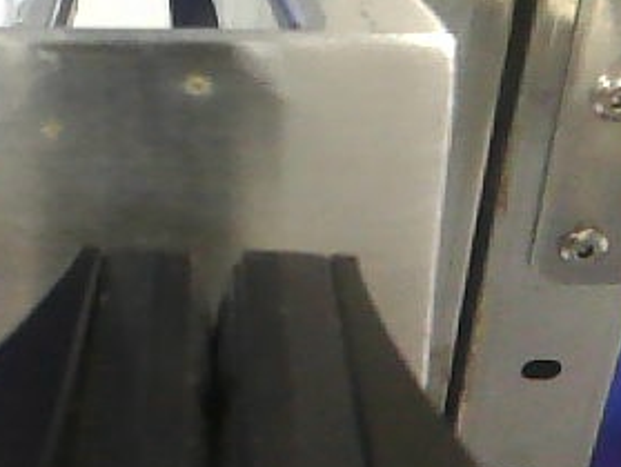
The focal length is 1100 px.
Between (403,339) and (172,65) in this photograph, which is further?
(403,339)

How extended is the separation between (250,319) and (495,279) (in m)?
0.25

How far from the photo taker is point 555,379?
361mm

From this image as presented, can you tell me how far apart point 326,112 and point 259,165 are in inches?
0.40

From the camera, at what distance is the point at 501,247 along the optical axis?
1.094ft

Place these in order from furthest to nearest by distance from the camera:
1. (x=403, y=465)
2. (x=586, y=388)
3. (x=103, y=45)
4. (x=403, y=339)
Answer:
(x=586, y=388)
(x=403, y=339)
(x=103, y=45)
(x=403, y=465)

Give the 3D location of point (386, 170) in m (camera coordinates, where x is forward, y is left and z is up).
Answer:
(0.136, -0.009, 0.008)

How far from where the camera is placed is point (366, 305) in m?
0.11

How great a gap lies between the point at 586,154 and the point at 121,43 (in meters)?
0.21

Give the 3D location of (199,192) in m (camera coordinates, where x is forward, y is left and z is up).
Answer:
(0.129, 0.013, 0.005)

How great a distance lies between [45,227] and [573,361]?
25.8cm

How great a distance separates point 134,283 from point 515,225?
232 millimetres

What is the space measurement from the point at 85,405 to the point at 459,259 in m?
0.27

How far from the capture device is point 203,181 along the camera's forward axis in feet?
0.42

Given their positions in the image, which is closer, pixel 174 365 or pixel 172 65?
pixel 174 365

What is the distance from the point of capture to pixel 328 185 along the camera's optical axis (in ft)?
0.44

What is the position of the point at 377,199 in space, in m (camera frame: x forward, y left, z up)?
(0.137, -0.008, 0.004)

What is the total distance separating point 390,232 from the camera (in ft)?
0.45

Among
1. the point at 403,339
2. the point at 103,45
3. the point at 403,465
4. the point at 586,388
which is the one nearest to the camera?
the point at 403,465

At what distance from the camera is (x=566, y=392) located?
364 mm

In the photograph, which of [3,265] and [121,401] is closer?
[121,401]

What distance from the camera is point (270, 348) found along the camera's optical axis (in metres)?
0.10

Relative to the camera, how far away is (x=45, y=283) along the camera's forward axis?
135 millimetres
